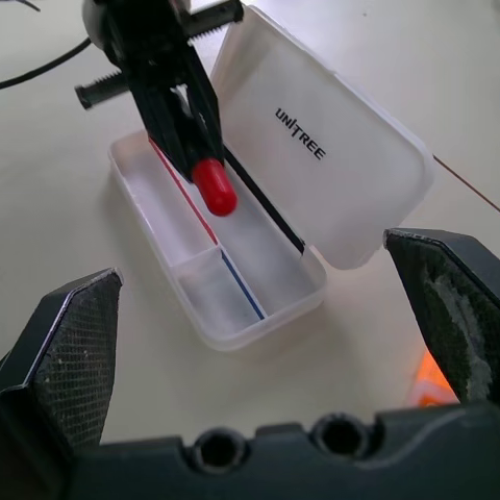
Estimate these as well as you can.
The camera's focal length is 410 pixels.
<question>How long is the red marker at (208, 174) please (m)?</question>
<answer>0.032 m</answer>
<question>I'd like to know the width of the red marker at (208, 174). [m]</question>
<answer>0.016 m</answer>
